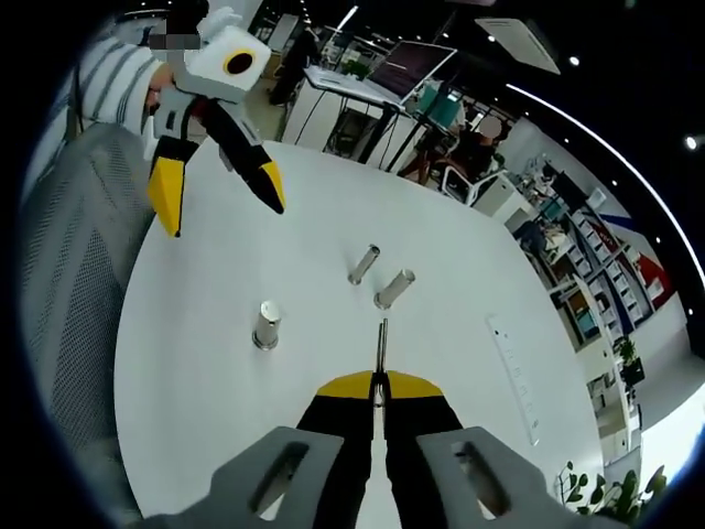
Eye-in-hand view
Comparing the spot at x=176, y=272 and the spot at x=524, y=193, the more distant object is the spot at x=524, y=193.
Of the pair the spot at x=182, y=369 and the spot at x=483, y=398, the one farther out is the spot at x=483, y=398.
From the viewpoint of this photo, the spot at x=255, y=432 is 15cm away.
The spot at x=538, y=234 has a depth from the camera of 317cm.
